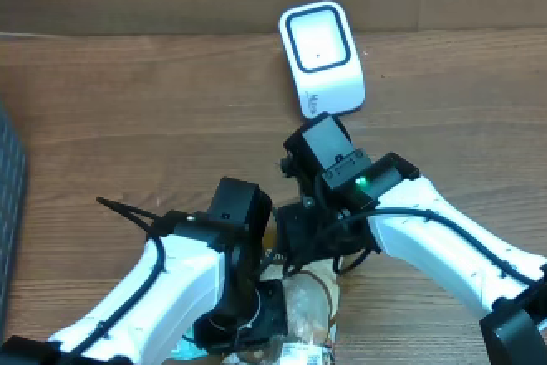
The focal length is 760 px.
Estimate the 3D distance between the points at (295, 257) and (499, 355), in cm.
34.8
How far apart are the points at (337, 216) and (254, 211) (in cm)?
10.2
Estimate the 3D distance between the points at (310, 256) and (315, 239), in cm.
2.2
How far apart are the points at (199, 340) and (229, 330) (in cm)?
4.3
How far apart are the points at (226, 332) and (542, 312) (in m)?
0.355
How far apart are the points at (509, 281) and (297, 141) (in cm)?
29.7
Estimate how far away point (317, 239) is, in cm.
82.8
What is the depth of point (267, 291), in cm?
82.1
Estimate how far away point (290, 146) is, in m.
0.759
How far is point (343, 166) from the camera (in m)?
0.739
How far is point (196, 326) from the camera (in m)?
0.814
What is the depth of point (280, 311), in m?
0.810
